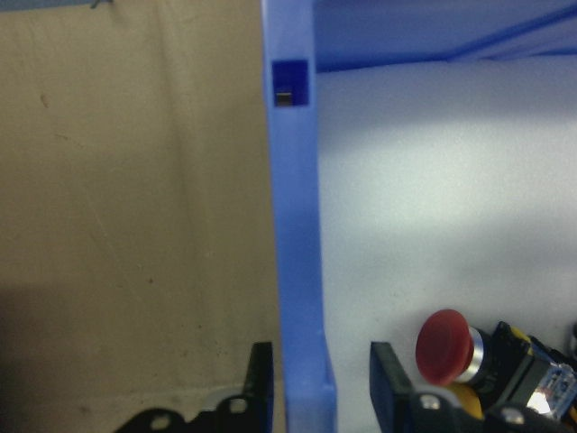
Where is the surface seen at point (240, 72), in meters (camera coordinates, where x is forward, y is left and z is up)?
(0.223, 0.028, 0.076)

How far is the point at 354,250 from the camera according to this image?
23.0 cm

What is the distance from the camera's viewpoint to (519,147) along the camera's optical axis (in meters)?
0.222

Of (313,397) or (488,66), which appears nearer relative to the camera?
(313,397)

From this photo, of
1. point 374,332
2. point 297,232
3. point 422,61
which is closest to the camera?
point 297,232

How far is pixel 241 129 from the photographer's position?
0.752 ft

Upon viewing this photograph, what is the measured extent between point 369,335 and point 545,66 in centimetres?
17.2

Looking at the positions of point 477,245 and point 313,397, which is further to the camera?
point 477,245

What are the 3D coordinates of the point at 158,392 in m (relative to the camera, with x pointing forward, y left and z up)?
(0.265, 0.085, -0.112)

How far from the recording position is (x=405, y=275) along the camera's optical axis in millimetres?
235

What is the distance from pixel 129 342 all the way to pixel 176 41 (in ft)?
0.583

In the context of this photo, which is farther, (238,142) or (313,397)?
(238,142)

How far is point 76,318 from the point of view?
0.823 ft

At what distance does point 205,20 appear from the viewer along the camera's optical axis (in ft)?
0.709

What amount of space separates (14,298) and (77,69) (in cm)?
13.8

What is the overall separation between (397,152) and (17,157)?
0.206m

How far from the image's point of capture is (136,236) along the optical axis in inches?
9.47

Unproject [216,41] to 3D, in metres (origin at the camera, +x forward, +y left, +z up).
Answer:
(0.219, 0.039, 0.092)

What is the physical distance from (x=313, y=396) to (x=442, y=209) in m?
0.146

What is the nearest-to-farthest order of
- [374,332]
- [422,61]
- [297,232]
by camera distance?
1. [297,232]
2. [422,61]
3. [374,332]

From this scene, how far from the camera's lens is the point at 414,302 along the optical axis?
0.782 ft

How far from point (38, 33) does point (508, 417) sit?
0.260m

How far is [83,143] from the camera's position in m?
0.228
